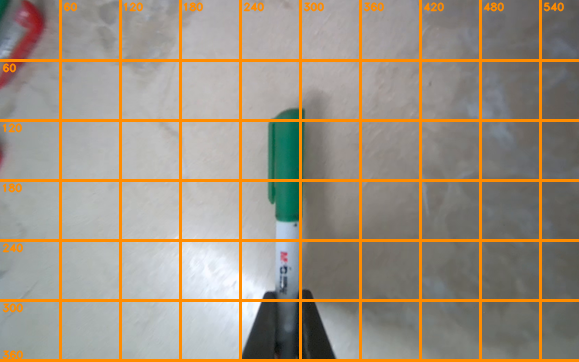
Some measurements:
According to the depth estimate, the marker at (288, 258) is 9 cm from the camera.
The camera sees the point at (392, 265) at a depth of 11 cm.
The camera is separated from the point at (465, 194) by 10 cm.
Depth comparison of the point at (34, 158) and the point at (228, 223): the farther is the point at (34, 158).
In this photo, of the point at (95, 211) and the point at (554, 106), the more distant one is the point at (95, 211).
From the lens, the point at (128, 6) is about 12 cm away.
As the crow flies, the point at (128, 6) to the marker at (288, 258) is 15 cm.
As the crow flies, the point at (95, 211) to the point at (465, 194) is 19 cm.
